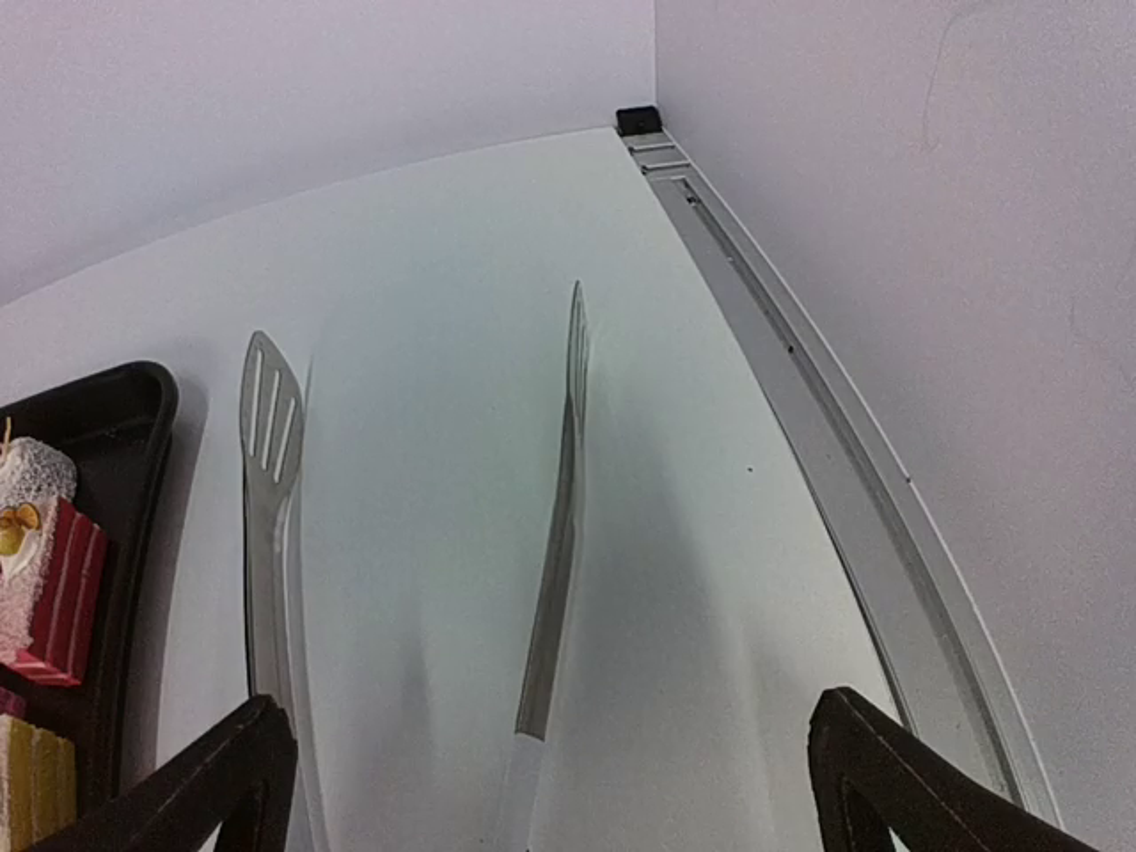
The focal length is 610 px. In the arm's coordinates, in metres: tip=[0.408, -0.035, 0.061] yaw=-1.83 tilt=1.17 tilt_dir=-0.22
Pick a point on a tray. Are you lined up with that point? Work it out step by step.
Tray: pixel (110, 442)
Where the gripper would land if lowered vertically: (576, 783)
Gap right in the image ≈ -0.217 m
Gap up in the image ≈ 0.133 m
Image right, in the arm's axes = (cos(yaw), sin(yaw)) = (cos(-1.83), sin(-1.83)) = (-0.256, -0.967)
Image up, in the arm's axes = (-sin(yaw), cos(yaw)) = (0.967, -0.256)
Move = gap right × image right + gap up × image up = -0.217 × (-0.256, -0.967) + 0.133 × (0.967, -0.256) = (0.184, 0.176) m
Target = tip + move = (0.408, -0.035) + (0.184, 0.176) = (0.592, 0.141) m
Length of the move = √(0.184² + 0.176²) = 0.255 m
Lined up (within 0.02 m)? 0.255 ≥ 0.02, so no
